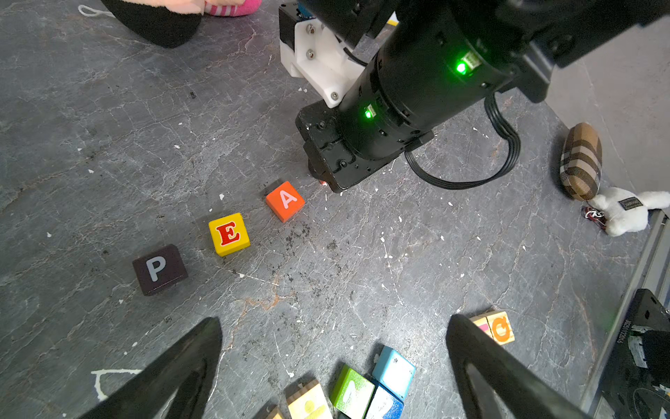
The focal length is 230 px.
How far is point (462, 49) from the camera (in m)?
0.094
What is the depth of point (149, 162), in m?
0.234
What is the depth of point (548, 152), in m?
0.420
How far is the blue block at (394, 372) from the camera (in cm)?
20.3
